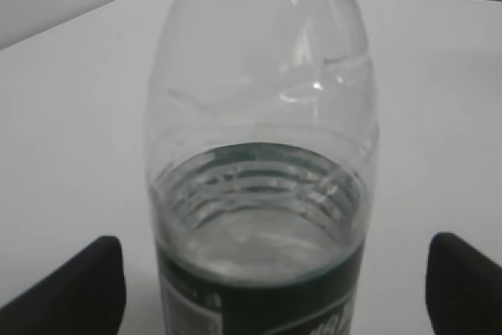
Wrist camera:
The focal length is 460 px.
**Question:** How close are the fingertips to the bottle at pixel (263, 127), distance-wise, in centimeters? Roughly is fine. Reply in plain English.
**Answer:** 19 cm from the fingertips.

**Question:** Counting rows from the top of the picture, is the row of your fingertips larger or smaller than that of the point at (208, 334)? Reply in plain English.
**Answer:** The row number is smaller for the fingertips.

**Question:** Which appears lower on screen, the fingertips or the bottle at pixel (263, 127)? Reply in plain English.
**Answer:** The fingertips are lower in the picture.

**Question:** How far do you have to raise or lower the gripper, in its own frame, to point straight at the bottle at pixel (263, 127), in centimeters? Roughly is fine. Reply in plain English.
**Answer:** It's 3 cm down.

